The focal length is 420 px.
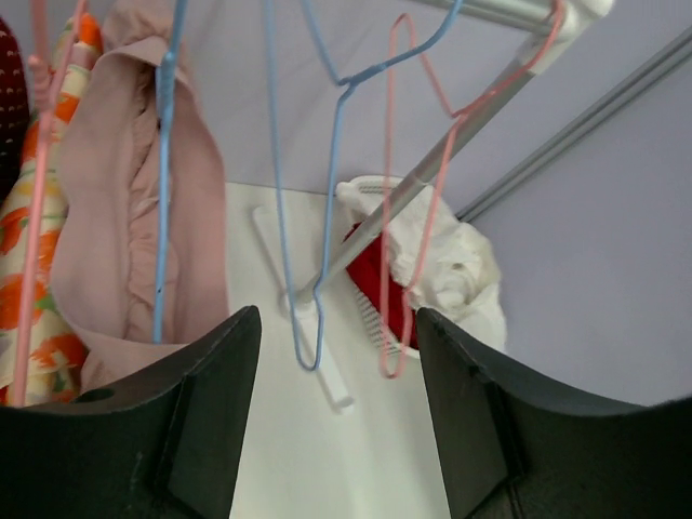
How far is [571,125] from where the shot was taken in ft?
2.616

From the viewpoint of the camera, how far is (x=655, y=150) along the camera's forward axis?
69.7 cm

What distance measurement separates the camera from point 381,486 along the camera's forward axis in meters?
0.626

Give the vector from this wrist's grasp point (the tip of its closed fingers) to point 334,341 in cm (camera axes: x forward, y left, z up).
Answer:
(55.2, 2.0, -11.0)

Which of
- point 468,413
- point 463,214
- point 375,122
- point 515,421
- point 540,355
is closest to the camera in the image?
point 515,421

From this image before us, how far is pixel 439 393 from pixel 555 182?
0.850m

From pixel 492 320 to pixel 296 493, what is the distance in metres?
0.416

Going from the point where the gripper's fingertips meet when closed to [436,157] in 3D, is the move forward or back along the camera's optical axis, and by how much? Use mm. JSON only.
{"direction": "forward", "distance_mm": 238}

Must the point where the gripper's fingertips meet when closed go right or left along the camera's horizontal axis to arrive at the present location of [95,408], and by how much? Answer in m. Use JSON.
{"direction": "left", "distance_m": 0.036}

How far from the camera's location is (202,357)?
9.6 cm

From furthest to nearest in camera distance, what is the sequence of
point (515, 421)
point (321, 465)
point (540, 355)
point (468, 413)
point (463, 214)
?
point (463, 214)
point (540, 355)
point (321, 465)
point (468, 413)
point (515, 421)

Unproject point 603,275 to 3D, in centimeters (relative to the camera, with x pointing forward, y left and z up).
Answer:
(76.2, -46.7, -2.2)

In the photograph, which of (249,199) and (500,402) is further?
(249,199)

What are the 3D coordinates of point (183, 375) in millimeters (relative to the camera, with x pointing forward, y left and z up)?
(85, 33, -23)

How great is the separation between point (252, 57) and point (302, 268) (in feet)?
1.122

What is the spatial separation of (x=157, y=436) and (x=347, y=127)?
66.3 centimetres

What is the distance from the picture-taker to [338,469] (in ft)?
1.995

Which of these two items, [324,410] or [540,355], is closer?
[324,410]

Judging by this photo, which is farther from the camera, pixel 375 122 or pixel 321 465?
pixel 375 122

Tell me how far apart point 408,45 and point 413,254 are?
29.9 cm

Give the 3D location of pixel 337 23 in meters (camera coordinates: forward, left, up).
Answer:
(0.507, 0.012, 0.291)

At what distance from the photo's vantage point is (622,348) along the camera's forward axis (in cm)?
73.3

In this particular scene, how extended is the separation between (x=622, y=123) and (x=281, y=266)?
650 millimetres

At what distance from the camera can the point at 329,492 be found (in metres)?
0.587

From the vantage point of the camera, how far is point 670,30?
0.640 metres

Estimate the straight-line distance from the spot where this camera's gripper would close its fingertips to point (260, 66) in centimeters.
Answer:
49.2

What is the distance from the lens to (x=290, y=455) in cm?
58.5
